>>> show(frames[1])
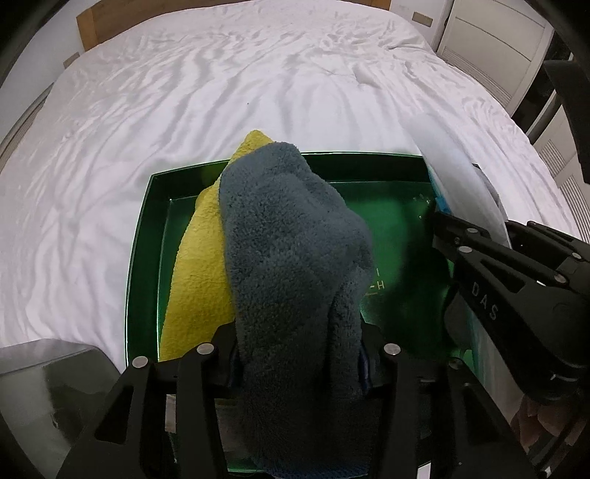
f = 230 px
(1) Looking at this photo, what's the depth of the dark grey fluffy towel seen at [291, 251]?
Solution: Around 7.8 cm.
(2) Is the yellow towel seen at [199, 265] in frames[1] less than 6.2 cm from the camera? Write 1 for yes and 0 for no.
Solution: 0
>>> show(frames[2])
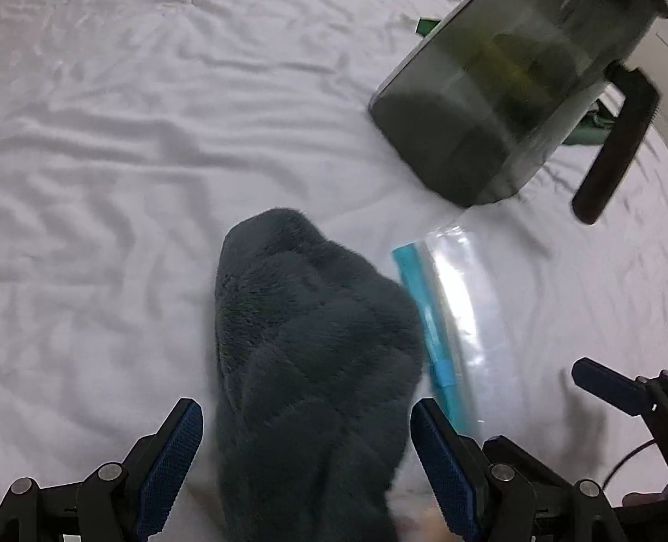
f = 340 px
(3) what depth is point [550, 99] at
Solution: Depth: 11.2 cm.
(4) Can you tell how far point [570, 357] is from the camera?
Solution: I'd estimate 15.0 cm.
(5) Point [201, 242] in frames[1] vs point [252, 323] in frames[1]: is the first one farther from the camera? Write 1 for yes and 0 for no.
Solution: 1
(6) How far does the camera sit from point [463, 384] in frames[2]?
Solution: Around 13.4 cm.
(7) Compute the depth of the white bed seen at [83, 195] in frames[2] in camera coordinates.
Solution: The camera is 14.1 cm from the white bed seen at [83, 195] in frames[2].
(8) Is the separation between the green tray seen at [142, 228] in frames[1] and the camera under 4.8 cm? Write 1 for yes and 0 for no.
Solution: 0
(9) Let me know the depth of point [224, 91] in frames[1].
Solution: Roughly 23.1 cm from the viewpoint.
